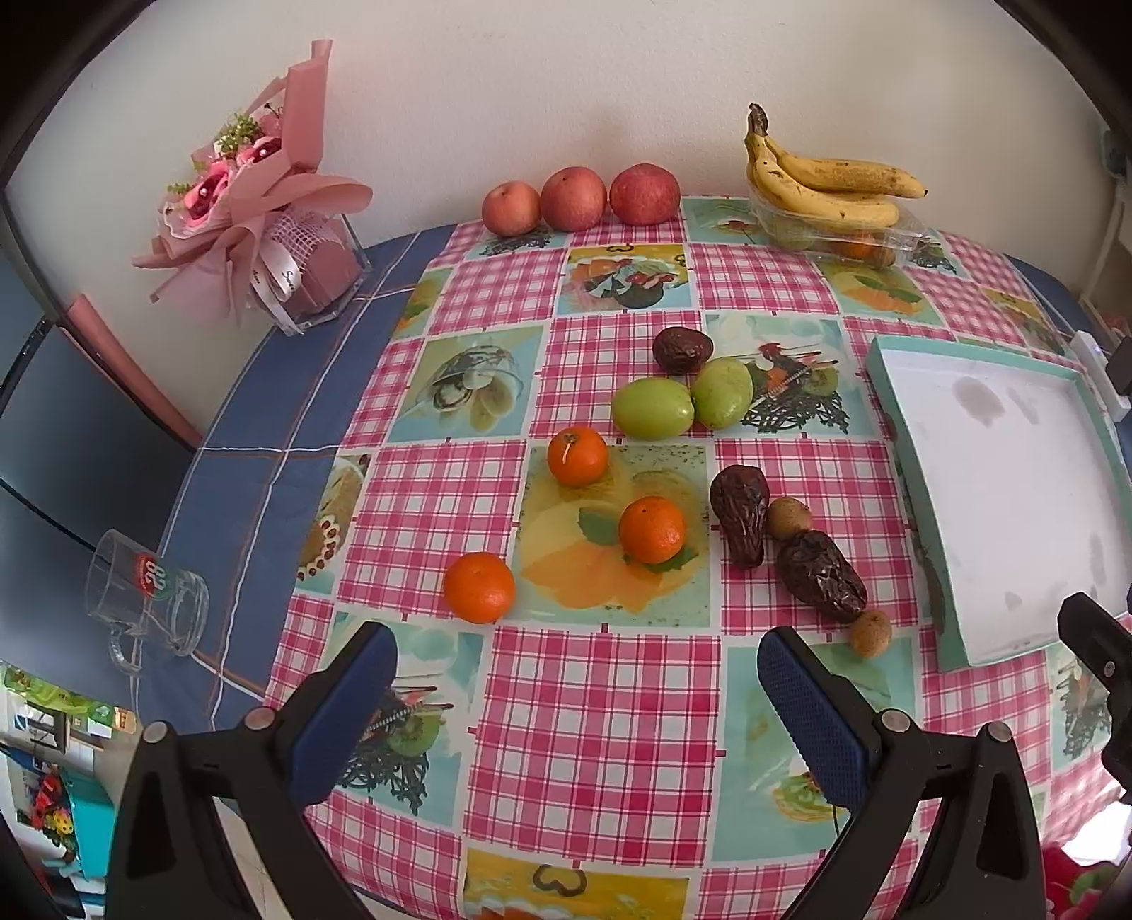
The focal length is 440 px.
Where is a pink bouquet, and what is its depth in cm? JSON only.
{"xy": [257, 228], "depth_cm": 24.9}
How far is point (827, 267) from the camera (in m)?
0.327
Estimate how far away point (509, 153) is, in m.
0.418
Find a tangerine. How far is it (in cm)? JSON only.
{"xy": [477, 582], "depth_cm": 22.0}
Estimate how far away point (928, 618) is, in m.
0.184
